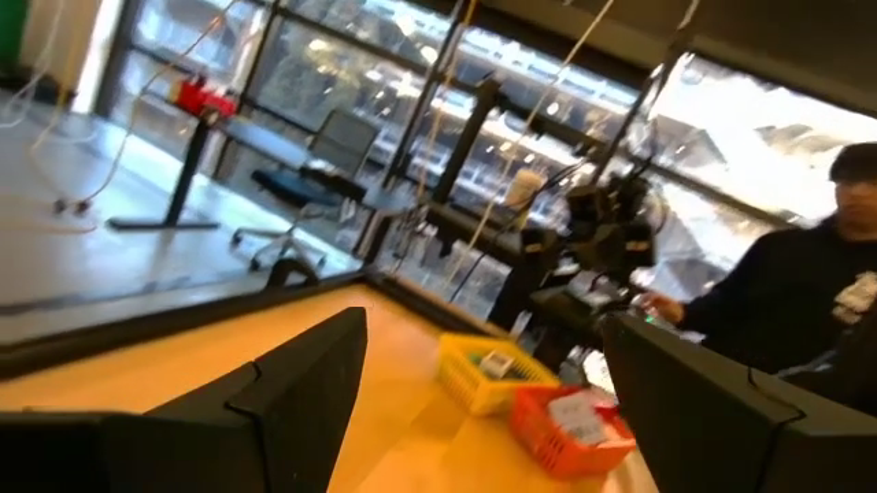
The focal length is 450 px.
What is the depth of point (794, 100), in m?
3.03
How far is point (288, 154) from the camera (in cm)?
235.6
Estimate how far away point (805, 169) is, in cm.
304.9
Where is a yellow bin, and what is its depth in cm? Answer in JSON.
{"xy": [485, 395], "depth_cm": 54.0}
